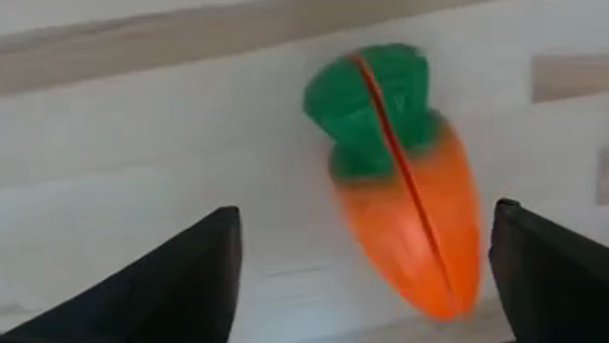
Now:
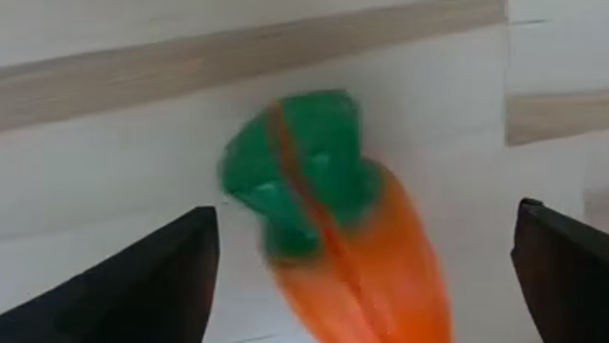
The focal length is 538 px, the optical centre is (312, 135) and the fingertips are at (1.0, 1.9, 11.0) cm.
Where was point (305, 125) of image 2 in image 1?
[385, 67]
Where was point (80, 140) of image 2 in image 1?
[178, 83]
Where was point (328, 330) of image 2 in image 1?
[383, 246]
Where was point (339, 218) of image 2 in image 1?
[406, 148]
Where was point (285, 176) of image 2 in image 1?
[371, 107]
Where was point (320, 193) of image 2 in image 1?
[394, 125]
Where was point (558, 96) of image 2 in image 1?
[577, 60]
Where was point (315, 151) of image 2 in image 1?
[394, 89]
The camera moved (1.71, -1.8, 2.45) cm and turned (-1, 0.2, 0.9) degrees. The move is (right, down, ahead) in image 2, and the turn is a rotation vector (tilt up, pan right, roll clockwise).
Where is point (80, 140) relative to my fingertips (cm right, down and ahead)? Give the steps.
In image 1: (178, 83)
Lens distortion: small
With the camera's turn undone = (178, 83) rotated by (1, -0.2, -0.9) degrees = (175, 76)
Shift in x = 175 - 80 = 95 px
Pixels from centre = 175 - 312 = -137 px
Depth = (focal length * move right - pixels from centre * move ahead) / shift = (538 * 1.71 - (-137) * 2.45) / 95 = (919.98 - (-335.65)) / 95 = 1255.63 / 95 = 13.2 cm
Right of the camera = (x - centre x) * depth / focal length = (80 - 312) * 13.2 / 538 = -5.7 cm
Down from the camera = (y - centre y) * depth / focal length = (140 - 135) * 13.2 / 538 = 0.1 cm
From the fingertips = (right, down, depth) - fingertips = (-5.7, 0.1, 13.2) - (1.0, 1.9, 11.0) = (-6.7, -1.8, 2.2) cm
If I closed now, would that point be between the fingertips? no
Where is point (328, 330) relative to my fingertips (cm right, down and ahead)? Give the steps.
In image 1: (383, 246)
Lens distortion: small
With the camera's turn undone = (383, 246) rotated by (1, -0.2, -0.9) degrees = (383, 235)
Shift in y = 235 - 330 = -95 px
Pixels from centre = 235 - 135 = 100 px
Depth = (focal length * move down - pixels from centre * move ahead) / shift = (538 * (-1.8) - 100 * 2.45) / (-95) = (-968.4 - 245) / (-95) = -1213.4 / (-95) = 12.8 cm
Right of the camera = (x - centre x) * depth / focal length = (328 - 312) * 12.8 / 538 = 0.4 cm
Down from the camera = (y - centre y) * depth / focal length = (330 - 135) * 12.8 / 538 = 4.6 cm
From the fingertips = (right, down, depth) - fingertips = (0.4, 4.6, 12.8) - (1.0, 1.9, 11.0) = (-0.6, 2.7, 1.8) cm
If I closed now, would that point be between the fingertips? no
